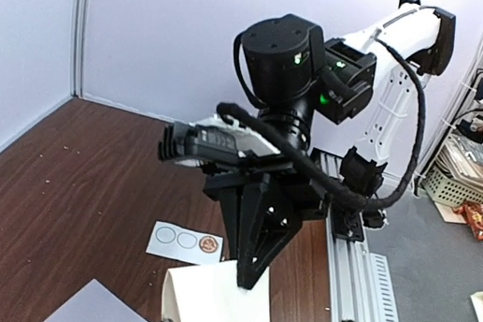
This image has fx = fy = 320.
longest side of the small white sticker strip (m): 0.117
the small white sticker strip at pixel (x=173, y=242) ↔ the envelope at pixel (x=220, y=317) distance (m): 0.296
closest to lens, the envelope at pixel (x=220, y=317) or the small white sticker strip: envelope
